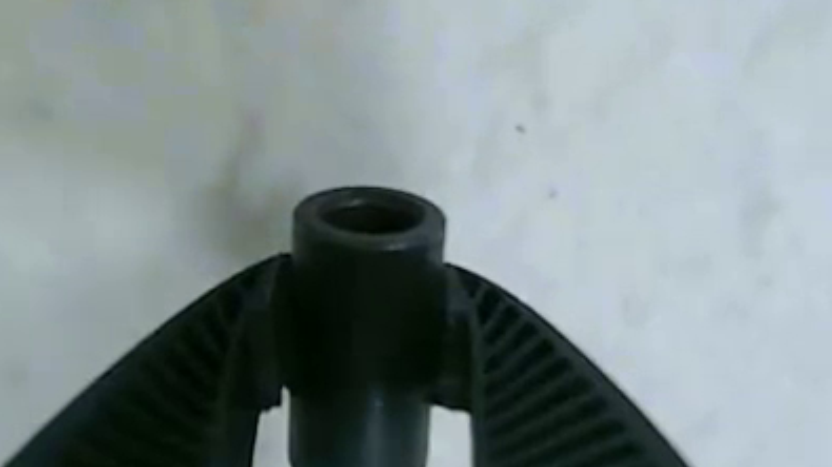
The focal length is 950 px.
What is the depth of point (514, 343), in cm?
11.1
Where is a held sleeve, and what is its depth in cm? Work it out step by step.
Pixel: (367, 367)
Edges: (292, 341), (444, 346)
Size in pixels = √((444 − 292)² + (346 − 341)²) = 152 px
Real size ≈ 1.9 cm
Depth = focal length × real size / size in pixels = 950 × 1.9 / 152 = 11.9 cm
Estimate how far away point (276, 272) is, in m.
0.122
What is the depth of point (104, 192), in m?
0.137
